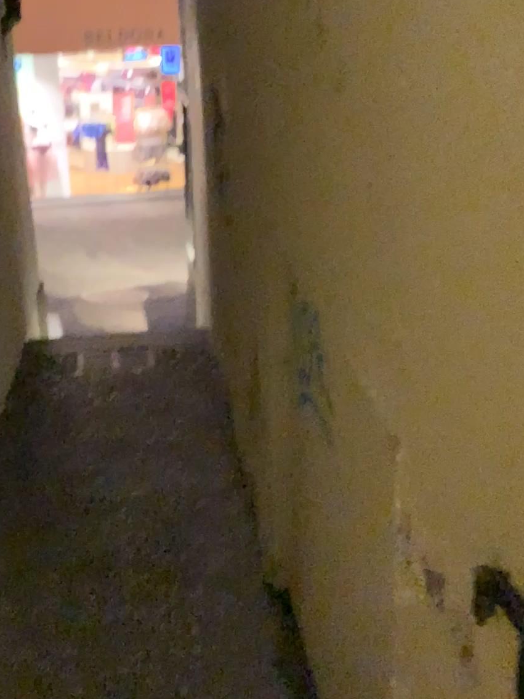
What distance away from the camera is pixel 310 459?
2981 mm

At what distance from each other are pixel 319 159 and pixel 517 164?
111 centimetres

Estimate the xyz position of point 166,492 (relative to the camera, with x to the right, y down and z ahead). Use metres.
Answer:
(-0.45, 0.68, 4.72)

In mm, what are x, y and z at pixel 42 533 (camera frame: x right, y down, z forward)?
(-959, 803, 4332)

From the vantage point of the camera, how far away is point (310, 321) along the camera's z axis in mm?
2712

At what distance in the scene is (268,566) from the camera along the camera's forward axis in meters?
3.89

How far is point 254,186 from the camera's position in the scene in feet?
12.4

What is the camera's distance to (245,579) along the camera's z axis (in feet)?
12.9

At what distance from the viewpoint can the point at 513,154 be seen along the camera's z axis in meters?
1.12

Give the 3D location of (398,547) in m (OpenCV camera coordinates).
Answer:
(0.24, 0.35, 1.77)

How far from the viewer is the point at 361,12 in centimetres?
171

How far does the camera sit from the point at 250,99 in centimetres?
370

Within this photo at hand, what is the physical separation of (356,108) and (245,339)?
3109mm

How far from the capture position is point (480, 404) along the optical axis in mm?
1325

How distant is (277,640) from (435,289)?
2.39 m
